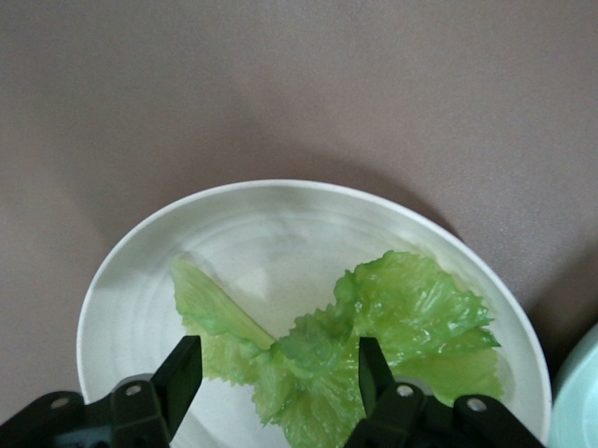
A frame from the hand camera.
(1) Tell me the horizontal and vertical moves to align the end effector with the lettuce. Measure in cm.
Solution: 5.2 cm right, then 3.2 cm up
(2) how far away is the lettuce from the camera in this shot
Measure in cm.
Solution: 15.7 cm
